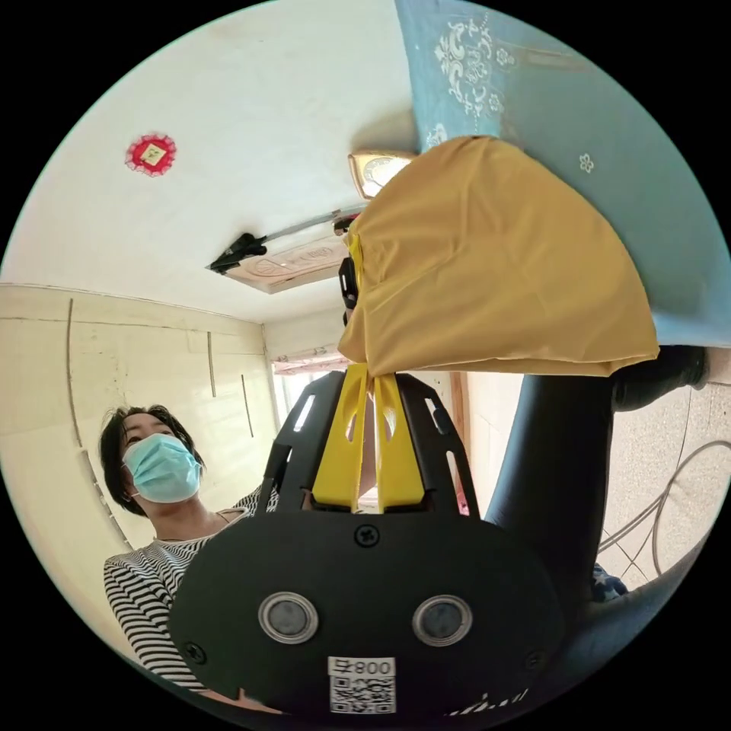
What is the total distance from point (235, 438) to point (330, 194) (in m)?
2.972

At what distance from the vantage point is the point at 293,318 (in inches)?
142.29

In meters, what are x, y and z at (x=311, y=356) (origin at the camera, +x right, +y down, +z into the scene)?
(-0.929, -0.267, 3.660)

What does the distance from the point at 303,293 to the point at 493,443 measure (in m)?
2.974

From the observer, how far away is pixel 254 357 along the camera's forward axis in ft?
10.712

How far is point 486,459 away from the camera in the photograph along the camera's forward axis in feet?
7.554

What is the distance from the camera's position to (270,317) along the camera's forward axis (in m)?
3.414

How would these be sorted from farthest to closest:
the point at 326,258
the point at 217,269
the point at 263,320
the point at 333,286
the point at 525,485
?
1. the point at 263,320
2. the point at 333,286
3. the point at 326,258
4. the point at 217,269
5. the point at 525,485

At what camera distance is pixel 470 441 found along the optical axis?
304.0cm

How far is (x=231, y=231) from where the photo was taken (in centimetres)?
112.8

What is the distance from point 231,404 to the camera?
262.6cm

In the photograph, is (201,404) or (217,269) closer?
(217,269)

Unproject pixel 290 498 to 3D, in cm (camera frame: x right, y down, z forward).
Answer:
(-2.3, 3.9, 5.7)

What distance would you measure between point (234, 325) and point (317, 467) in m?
3.539

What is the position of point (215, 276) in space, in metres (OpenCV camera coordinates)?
(-1.471, -0.932, 1.672)

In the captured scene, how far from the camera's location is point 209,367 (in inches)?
92.95

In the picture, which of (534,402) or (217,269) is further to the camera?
(217,269)

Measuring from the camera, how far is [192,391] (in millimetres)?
2064

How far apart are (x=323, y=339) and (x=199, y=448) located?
252.8 centimetres

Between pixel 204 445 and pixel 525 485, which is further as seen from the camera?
pixel 204 445

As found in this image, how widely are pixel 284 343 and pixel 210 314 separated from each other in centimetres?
142.4

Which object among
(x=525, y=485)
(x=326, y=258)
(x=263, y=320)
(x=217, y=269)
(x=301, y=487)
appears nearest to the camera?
(x=301, y=487)

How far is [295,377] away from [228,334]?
1504mm
